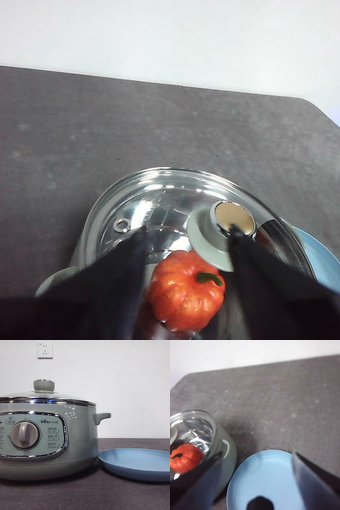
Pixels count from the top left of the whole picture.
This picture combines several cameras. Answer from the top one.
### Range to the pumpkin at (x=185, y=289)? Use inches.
Somewhere near 12.2 in.

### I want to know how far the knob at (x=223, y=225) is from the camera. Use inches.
It's roughly 10.6 in from the lens.

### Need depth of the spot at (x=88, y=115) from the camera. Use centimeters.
The camera is 65.5 cm from the spot at (x=88, y=115).

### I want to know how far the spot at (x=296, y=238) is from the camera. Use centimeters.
That's 37.4 cm.

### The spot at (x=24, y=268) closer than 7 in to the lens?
no

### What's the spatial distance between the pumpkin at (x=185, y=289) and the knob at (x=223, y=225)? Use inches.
Looks like 3.3 in.

